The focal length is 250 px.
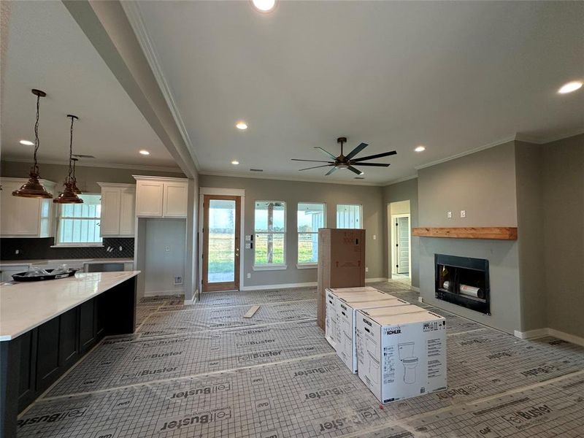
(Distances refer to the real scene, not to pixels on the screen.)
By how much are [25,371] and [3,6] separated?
2.62 m

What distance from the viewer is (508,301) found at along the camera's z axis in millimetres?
3404

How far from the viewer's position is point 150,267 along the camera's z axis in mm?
5156

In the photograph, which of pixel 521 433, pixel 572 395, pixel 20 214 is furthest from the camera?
pixel 20 214

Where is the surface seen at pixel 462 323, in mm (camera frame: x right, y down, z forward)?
(2604, 1589, 3785)

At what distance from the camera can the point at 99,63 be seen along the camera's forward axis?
6.87 feet

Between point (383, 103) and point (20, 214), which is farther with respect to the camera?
point (20, 214)

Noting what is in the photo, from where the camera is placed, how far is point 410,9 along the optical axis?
1.53m

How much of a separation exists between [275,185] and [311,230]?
4.74 feet

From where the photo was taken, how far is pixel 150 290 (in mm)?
5145

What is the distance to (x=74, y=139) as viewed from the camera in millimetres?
3674

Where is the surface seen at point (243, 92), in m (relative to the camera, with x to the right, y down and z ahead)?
(-0.48, -1.25, 2.44)

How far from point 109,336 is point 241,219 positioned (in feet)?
10.2

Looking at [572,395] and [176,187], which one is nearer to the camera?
[572,395]

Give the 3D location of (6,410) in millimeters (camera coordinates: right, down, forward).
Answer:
(-1607, 1080, 1396)

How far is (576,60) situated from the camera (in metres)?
1.95

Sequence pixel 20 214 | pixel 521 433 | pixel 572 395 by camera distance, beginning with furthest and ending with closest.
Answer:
pixel 20 214 > pixel 572 395 > pixel 521 433

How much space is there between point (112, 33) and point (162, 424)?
264 centimetres

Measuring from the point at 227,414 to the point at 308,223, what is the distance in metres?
4.60

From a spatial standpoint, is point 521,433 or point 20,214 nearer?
point 521,433

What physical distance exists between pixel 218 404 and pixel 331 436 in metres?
0.95

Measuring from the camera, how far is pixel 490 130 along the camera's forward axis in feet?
10.6

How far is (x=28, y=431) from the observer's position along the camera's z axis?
180cm
